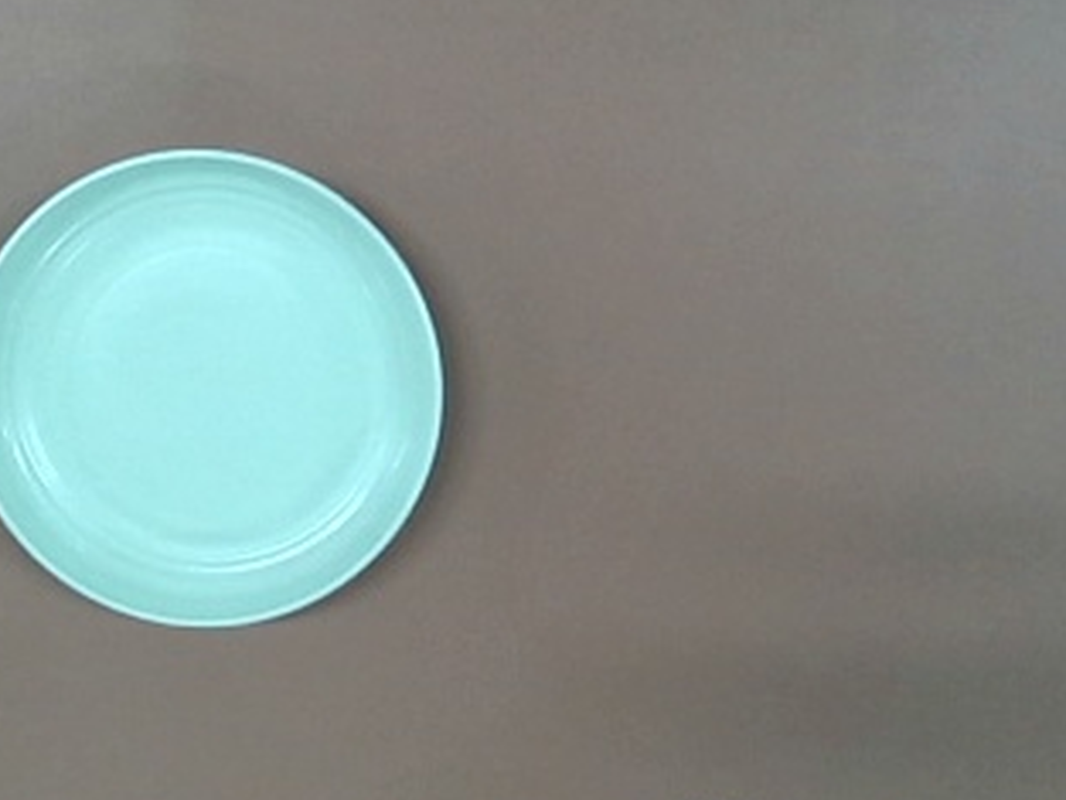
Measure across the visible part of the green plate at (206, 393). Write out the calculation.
Real size ≈ 20.1 cm
Edge pixels: (202, 151), (202, 628)
Size in the image = 628 − 151 = 477 px
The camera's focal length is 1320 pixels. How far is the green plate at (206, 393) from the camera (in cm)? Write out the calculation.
Distance from the camera = focal length × real size / size in the image = 1320 × 20.1 / 477 = 55.6 cm
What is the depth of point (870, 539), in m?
0.57
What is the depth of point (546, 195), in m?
0.55
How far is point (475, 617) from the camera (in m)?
0.58
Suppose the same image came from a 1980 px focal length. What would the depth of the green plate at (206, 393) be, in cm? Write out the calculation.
Distance from the camera = focal length × real size / size in the image = 1980 × 20.1 / 477 = 83.4 cm
